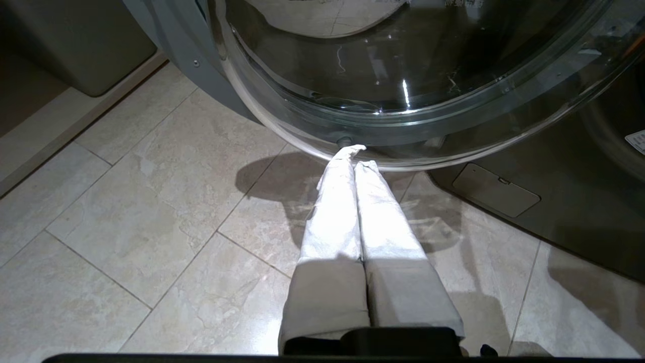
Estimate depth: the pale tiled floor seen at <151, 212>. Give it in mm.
819
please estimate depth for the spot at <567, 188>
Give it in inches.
25.4
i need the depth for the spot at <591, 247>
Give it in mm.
739
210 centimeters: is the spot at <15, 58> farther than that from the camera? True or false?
false
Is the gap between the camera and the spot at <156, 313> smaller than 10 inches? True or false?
false
